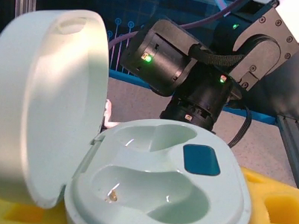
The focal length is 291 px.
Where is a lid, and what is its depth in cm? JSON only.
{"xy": [39, 115], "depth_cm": 6.2}
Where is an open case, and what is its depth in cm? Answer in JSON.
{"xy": [162, 197], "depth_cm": 6.2}
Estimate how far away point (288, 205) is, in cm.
6.8
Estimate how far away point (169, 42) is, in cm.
29.4
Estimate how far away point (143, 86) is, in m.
0.741
